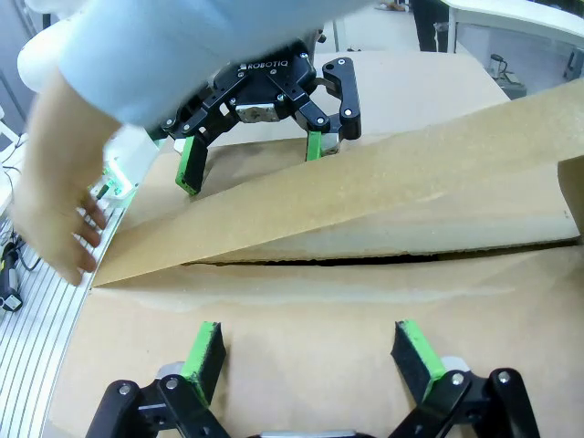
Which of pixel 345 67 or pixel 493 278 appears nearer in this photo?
pixel 493 278

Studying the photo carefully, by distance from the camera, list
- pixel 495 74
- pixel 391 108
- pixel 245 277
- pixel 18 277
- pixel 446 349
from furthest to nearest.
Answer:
pixel 495 74 → pixel 18 277 → pixel 391 108 → pixel 245 277 → pixel 446 349

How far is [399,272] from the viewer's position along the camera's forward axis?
0.178 metres

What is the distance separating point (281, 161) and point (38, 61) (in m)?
0.437

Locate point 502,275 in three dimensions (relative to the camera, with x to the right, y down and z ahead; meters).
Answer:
(0.121, 0.028, 0.162)

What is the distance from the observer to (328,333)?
0.524ft

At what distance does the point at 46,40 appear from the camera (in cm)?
34.6

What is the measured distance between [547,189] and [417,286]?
0.451 feet

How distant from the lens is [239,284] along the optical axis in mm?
187

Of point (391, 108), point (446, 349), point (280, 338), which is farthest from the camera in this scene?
point (391, 108)

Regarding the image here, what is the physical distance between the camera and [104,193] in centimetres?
61.1

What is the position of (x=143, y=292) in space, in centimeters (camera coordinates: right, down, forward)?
(-9.4, 4.2, 19.0)

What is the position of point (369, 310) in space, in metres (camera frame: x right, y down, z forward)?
(0.040, 0.044, 0.165)

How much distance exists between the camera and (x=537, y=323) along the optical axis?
138 millimetres

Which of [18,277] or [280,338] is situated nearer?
[280,338]

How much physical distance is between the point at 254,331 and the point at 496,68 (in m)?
1.849

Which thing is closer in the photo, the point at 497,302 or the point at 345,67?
the point at 497,302

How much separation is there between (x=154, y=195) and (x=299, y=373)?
0.182 meters

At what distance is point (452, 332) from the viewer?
0.480 feet

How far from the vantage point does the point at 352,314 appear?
0.541 feet

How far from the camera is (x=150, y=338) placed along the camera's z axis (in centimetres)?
16.8

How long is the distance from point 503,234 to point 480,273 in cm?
3.5

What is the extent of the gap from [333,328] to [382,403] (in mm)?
46
